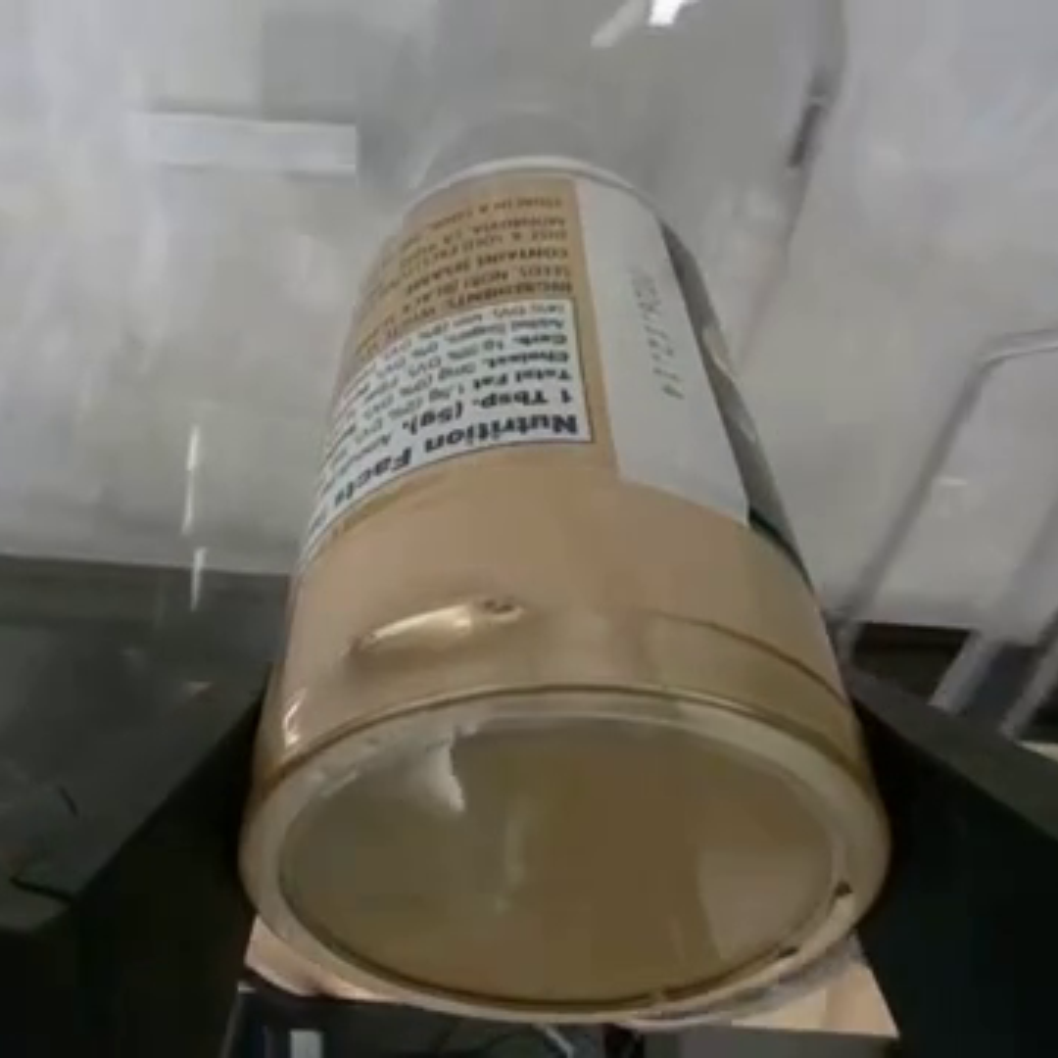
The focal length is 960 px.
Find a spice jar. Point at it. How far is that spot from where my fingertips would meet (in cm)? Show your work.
Where the fingertips would meet: at (546, 705), depth ≈ 11.0 cm
Spice jar: at (539, 501), depth ≈ 8.8 cm
Forward = object depth - fingertip depth = 8.8 - 11.0 = -2.2 cm
Right of the fingertips ≈ -0.3 cm
Down from the fingertips ≈ -2.3 cm
Distance = √(forward² + right² + down²) = √((-2.2)² + (-0.3)² + (-2.3)²) = 3.2 cm
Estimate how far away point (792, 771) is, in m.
0.077
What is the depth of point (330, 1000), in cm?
36.4
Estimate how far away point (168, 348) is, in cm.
21.1
